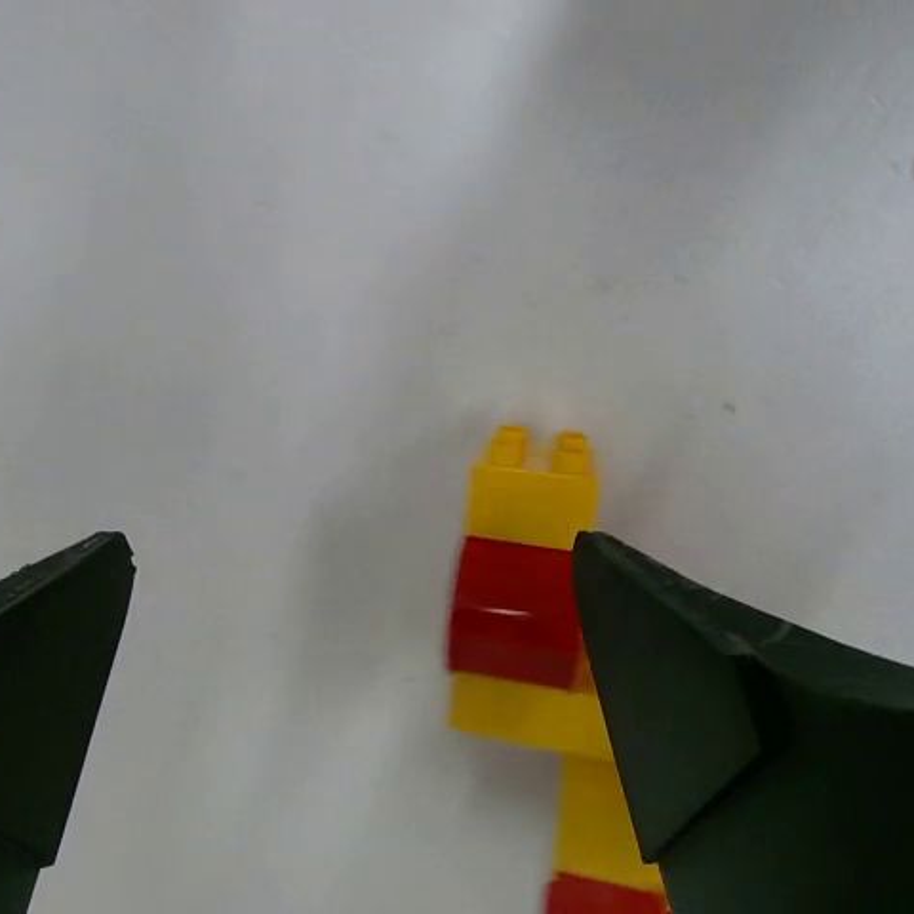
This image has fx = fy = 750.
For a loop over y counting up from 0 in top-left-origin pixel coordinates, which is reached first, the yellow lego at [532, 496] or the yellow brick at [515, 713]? the yellow lego
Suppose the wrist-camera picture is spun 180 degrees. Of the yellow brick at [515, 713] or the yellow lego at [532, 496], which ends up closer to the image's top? the yellow brick
